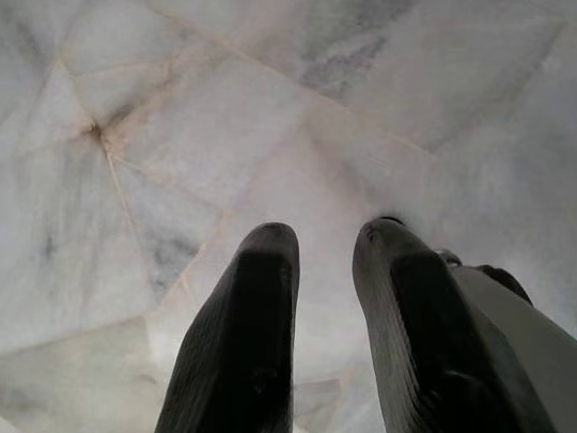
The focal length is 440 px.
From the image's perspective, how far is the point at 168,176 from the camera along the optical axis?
72.6 cm

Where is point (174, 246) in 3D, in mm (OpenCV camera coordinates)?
(-189, 50, 730)

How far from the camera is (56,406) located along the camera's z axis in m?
0.796

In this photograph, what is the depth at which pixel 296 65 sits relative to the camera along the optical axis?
675 mm

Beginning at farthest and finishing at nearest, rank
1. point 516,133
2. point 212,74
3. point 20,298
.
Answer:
point 20,298, point 212,74, point 516,133

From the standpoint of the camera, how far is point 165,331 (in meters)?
0.742

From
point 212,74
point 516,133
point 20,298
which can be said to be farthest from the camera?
point 20,298

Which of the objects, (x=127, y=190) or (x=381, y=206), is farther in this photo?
(x=127, y=190)

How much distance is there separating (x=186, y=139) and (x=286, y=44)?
0.222m

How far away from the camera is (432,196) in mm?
647

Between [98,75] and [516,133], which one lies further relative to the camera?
[98,75]

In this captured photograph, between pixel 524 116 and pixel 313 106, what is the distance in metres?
0.308

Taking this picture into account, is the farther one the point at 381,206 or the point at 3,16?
the point at 3,16

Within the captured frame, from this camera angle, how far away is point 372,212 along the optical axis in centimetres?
66.4

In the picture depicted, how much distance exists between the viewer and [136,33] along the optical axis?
28.63 inches

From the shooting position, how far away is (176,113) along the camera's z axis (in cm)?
71.8

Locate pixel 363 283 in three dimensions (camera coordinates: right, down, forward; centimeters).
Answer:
(1.6, 1.4, 9.3)

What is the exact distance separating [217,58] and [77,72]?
0.257 metres

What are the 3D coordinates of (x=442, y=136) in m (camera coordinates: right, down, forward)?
(0.229, -0.119, 0.640)

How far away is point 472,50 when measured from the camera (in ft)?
2.055

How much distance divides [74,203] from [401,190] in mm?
554

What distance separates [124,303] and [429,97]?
23.58 inches

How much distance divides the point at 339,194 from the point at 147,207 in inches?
12.64
